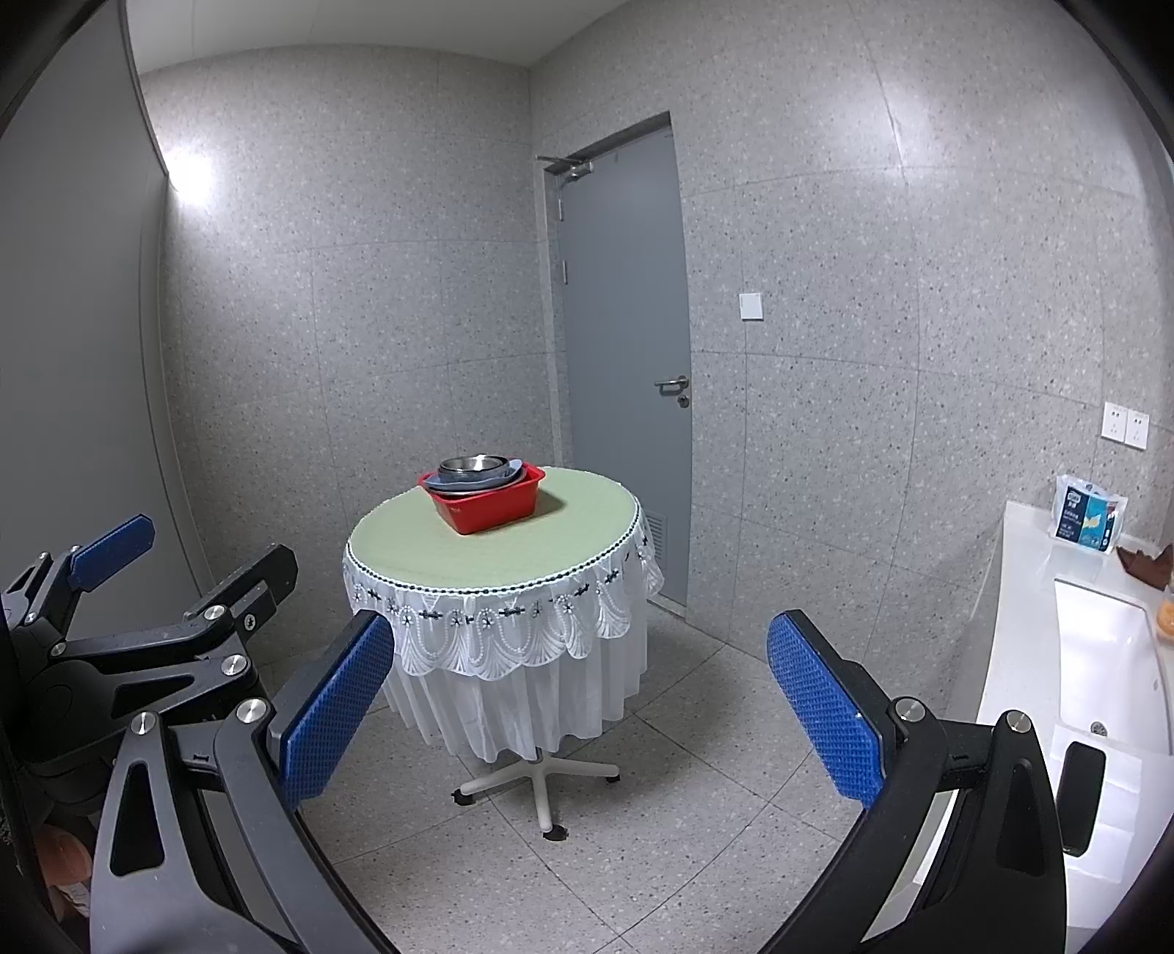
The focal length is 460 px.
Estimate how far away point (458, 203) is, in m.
1.751
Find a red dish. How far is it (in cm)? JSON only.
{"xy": [503, 505], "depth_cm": 82.0}
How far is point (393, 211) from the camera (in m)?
1.588
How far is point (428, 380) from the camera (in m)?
1.909
